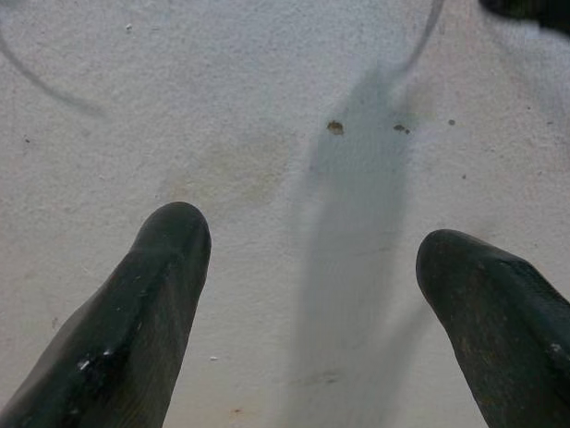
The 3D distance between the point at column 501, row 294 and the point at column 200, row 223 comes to 3 inches.
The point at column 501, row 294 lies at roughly 3 inches from the camera.
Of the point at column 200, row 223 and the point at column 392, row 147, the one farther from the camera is the point at column 392, row 147.
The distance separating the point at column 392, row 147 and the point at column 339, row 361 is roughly 7 inches.
